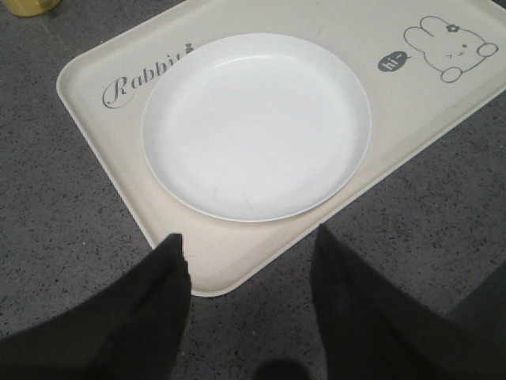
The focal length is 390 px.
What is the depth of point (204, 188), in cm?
30.3
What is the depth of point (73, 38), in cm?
40.1
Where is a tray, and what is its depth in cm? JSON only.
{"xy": [396, 43], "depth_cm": 36.1}
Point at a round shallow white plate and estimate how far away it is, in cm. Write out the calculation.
Location: (257, 122)
Edge pixels: (143, 127), (370, 127)
Size in pixels = 370 − 143 = 227 px
Physical size ≈ 18.2 cm
Depth = focal length × physical size / size in pixels = 390 × 18.2 / 227 = 31.3 cm
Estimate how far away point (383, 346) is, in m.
0.075
